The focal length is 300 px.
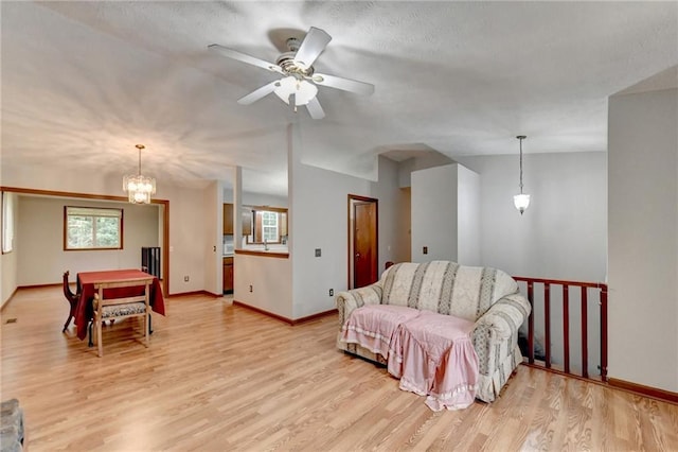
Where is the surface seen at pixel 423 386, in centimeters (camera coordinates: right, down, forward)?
(69, 132, 251)

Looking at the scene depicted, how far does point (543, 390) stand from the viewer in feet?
8.17

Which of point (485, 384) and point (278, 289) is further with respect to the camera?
point (278, 289)

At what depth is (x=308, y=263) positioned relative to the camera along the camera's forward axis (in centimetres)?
442

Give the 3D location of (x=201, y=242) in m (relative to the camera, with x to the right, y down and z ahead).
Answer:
(-3.01, 0.36, 6.68)

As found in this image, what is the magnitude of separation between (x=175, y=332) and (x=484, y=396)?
3.67 meters

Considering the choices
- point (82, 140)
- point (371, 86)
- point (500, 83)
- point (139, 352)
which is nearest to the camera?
point (371, 86)

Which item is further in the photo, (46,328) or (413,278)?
(46,328)

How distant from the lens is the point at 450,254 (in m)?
4.39

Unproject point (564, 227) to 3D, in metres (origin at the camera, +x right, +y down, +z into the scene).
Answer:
(3.36, 0.02, 4.55)

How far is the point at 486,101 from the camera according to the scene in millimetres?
2887

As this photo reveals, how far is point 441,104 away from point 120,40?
272 centimetres

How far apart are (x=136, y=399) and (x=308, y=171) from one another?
10.5 ft

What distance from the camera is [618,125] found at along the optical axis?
8.54 ft

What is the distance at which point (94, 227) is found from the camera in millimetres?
8039

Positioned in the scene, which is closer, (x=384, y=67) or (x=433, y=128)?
(x=384, y=67)

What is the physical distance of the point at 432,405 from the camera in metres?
2.29

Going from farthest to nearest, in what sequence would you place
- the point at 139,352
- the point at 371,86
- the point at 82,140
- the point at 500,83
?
the point at 82,140 > the point at 139,352 > the point at 500,83 > the point at 371,86

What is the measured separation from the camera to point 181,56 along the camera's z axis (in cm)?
238

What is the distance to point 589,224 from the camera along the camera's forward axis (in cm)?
438

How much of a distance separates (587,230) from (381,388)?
154 inches

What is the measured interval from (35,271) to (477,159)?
32.8 feet

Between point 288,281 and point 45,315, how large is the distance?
161 inches
